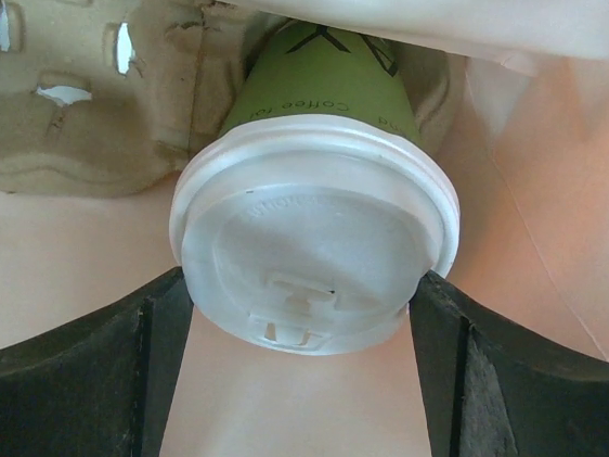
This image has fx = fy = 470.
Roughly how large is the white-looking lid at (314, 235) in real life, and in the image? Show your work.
Real span ≈ 8.0 cm
Edges: (170, 235), (457, 235)
Apparent span = 457 - 170 = 287 px
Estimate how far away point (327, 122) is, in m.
0.117
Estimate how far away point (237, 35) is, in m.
0.179
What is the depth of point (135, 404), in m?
0.103
